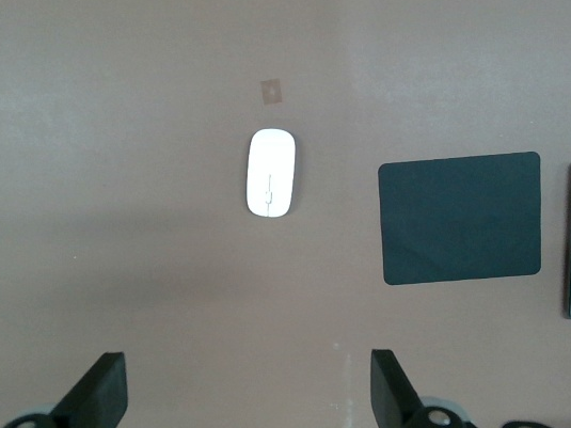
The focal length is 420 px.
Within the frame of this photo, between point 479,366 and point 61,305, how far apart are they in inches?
23.08

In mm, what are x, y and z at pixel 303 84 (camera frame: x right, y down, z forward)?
(23, -164, 521)

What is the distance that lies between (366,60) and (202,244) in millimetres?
320

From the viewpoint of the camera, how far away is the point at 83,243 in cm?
55.7

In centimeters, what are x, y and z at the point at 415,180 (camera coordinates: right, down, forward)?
(16.8, -4.3, 53.7)

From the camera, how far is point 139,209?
1.801ft

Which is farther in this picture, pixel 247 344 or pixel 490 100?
pixel 247 344

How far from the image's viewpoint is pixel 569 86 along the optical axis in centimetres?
51.6

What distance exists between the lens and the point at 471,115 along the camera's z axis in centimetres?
52.3

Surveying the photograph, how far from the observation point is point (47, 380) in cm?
59.0

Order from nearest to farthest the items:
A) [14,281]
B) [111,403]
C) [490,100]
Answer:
[111,403], [490,100], [14,281]

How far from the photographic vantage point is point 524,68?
0.513m

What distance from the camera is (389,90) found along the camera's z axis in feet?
1.706

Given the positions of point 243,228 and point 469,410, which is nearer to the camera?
point 243,228

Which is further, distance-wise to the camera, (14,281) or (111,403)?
(14,281)

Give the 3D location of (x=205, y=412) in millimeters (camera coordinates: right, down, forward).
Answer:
(-115, 284, 595)

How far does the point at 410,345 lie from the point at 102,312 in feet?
1.402

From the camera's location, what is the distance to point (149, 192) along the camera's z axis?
545 mm

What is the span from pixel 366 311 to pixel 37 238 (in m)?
0.460

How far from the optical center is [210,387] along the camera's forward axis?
58.8 centimetres

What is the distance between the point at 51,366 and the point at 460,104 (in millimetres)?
664

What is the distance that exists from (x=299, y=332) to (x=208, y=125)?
0.999 ft

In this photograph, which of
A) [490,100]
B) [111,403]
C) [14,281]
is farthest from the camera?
[14,281]
